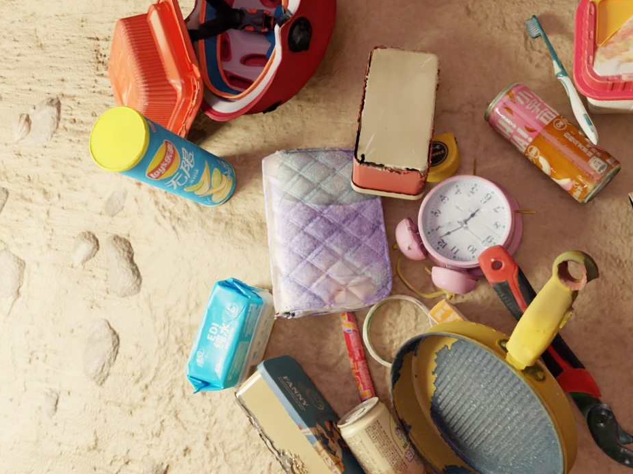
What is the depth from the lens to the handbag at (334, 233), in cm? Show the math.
Edges: (327, 148), (327, 313)
Physical span across the view ≈ 19.2 cm
Span in the image = 313 - 148 = 165 px
Focal length ≈ 620 px
Depth = focal length × physical span / span in the image = 620 × 19.2 / 165 = 72.1 cm
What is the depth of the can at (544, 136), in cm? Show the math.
Edges: (496, 96), (605, 186)
Physical span across the view ≈ 15.5 cm
Span in the image = √((605 - 496)² + (186 - 96)²) = 141 px
Depth = focal length × physical span / span in the image = 620 × 15.5 / 141 = 68.2 cm
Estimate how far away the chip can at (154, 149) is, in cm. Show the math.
Edges: (93, 124), (233, 194)
Physical span across the view ≈ 18.6 cm
Span in the image = √((233 - 93)² + (194 - 124)²) = 157 px
Depth = focal length × physical span / span in the image = 620 × 18.6 / 157 = 73.5 cm
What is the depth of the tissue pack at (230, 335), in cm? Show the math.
Edges: (234, 278), (196, 392)
Physical span across the view ≈ 14.6 cm
Span in the image = √((234 - 196)² + (392 - 278)²) = 120 px
Depth = focal length × physical span / span in the image = 620 × 14.6 / 120 = 75.4 cm
